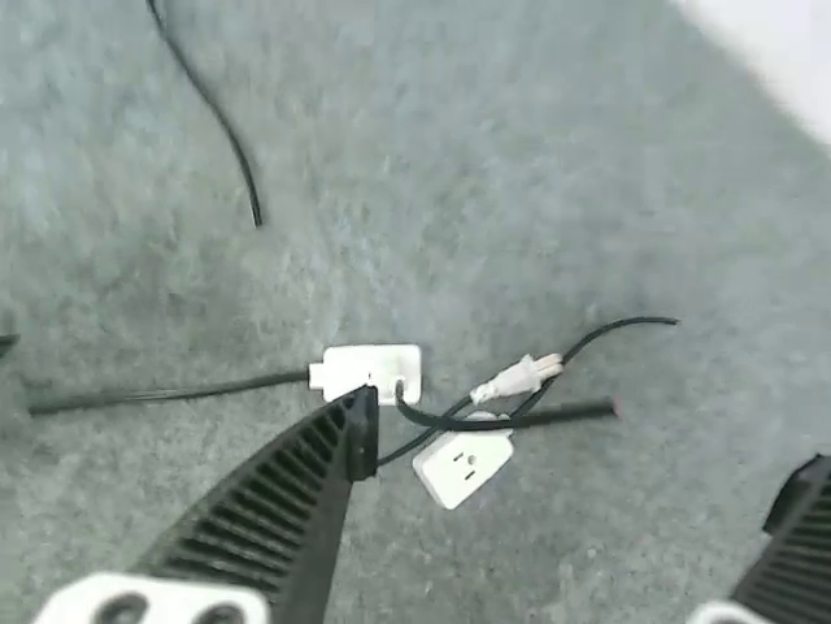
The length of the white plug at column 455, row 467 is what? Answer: about 47 millimeters
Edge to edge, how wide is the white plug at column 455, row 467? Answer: about 33 millimeters
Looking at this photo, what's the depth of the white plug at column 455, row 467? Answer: about 307 millimeters
